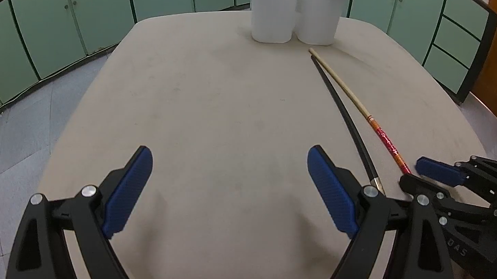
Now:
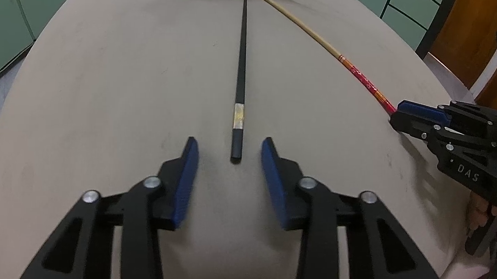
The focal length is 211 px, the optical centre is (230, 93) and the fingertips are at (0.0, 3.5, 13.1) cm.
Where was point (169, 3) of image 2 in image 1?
[237, 51]
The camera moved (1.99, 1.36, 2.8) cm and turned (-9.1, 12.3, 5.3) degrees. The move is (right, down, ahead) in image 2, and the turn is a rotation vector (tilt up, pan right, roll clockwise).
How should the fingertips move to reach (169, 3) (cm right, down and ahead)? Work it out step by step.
Match in image 1: (237, 51)
Lens distortion: too large to triangulate
Depth by eye ≈ 24.9 cm
Right of the camera ≈ -7.9 cm
Down from the camera ≈ -11.7 cm
From the fingertips = (right, down, depth) - fingertips = (-7.9, -11.7, 24.9) - (0.0, 3.5, 13.1) = (-7.9, -15.2, 11.8) cm
Between the fingers? no
